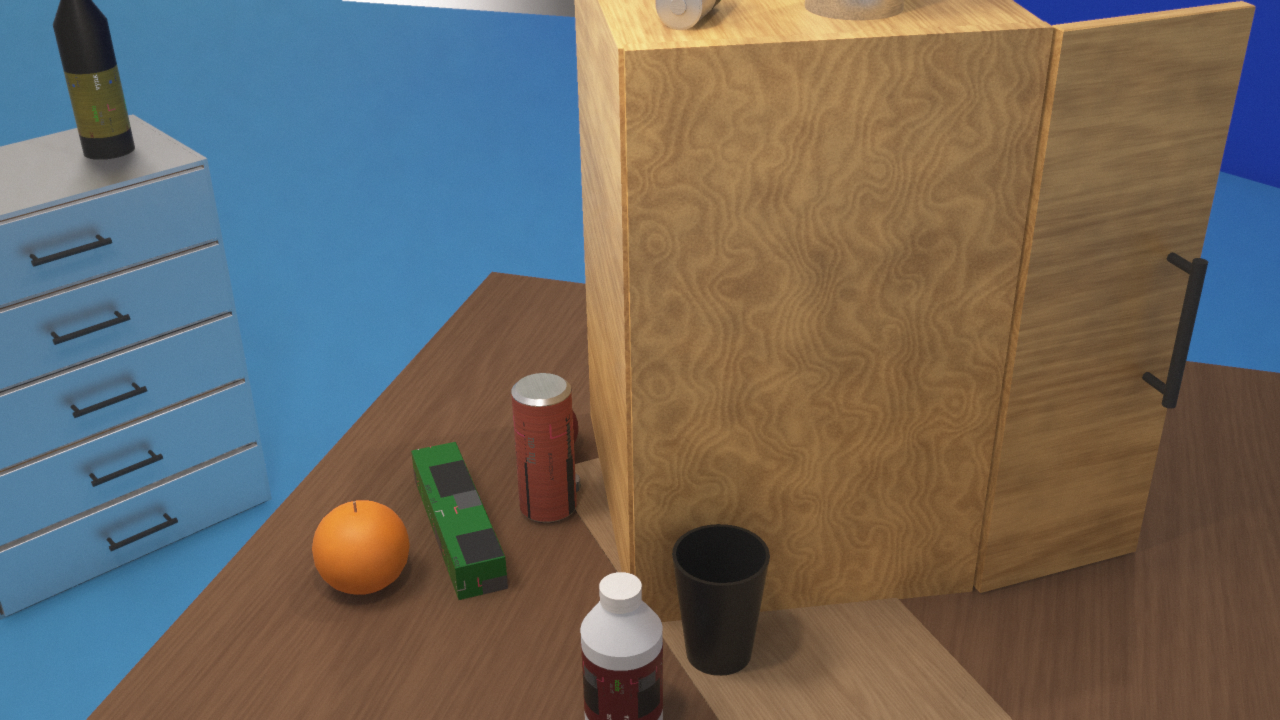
the bottle @ 622,654 z-depth: 933mm.
camera range to the box @ 459,521: 1162mm.
the can @ 544,447 observed depth: 1167mm.
lens-to-cup @ 720,606 distance: 993mm.
the surface at 26,276 z-depth: 2179mm.
range to the surface at 1062,483: 1090mm.
